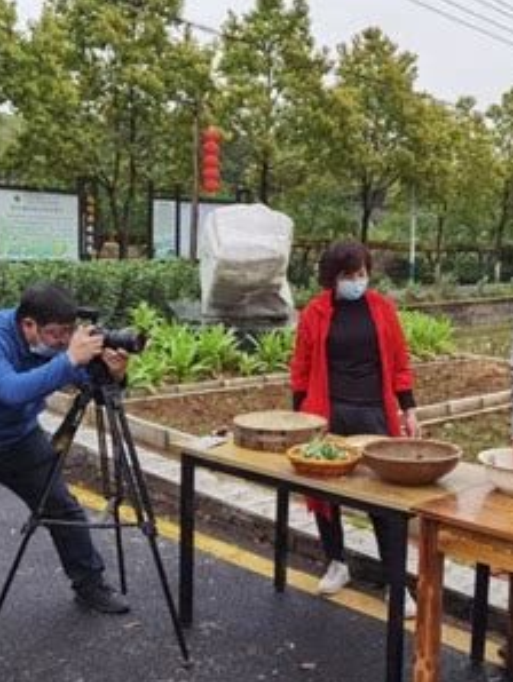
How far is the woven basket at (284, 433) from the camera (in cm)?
349.4
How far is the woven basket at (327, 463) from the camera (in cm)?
307.8
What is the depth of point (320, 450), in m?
3.146
